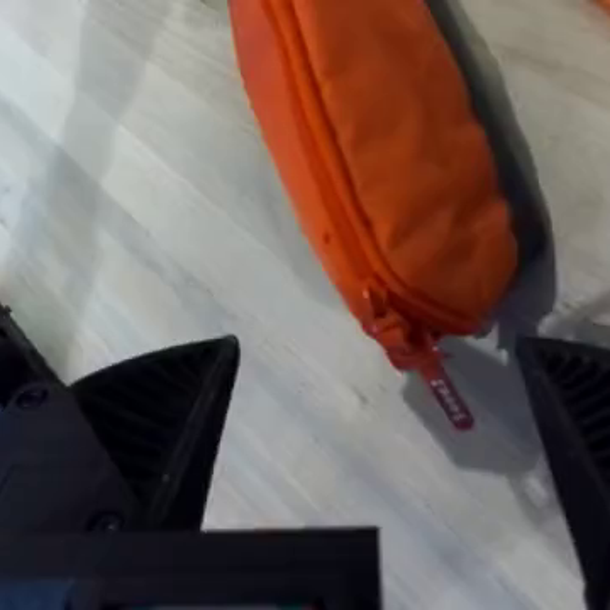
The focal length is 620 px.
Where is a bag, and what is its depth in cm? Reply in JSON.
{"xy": [375, 141], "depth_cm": 19.0}
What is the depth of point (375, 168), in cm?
18.9
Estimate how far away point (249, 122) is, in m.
0.33
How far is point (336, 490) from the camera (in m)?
0.32
